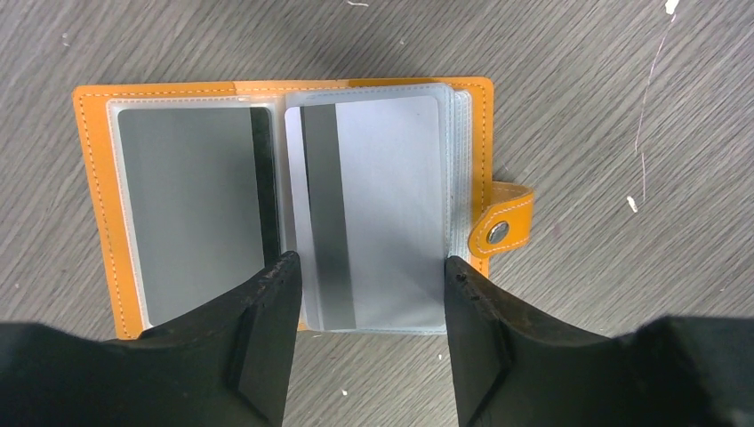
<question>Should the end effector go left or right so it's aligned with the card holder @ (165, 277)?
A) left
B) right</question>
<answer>A</answer>
